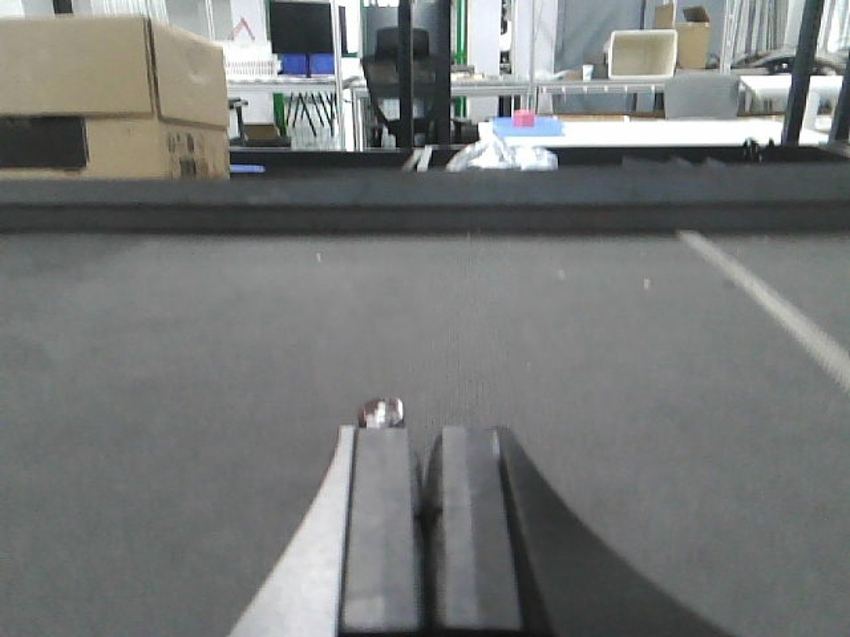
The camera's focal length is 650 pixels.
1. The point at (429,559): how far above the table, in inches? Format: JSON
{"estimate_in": 7.3}
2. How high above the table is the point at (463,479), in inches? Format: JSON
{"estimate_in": 7.3}
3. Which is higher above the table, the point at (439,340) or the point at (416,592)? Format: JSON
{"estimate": "point at (416,592)"}
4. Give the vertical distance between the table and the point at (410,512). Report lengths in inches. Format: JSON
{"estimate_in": 7.3}
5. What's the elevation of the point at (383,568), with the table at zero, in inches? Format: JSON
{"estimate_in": 7.3}
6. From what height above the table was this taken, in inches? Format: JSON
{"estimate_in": 9.8}
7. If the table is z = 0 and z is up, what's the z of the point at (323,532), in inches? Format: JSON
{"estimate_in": 7.3}
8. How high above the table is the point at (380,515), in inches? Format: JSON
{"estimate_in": 7.3}
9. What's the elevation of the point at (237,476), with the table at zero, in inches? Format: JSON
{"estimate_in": 0.0}
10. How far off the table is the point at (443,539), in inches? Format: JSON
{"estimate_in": 7.3}
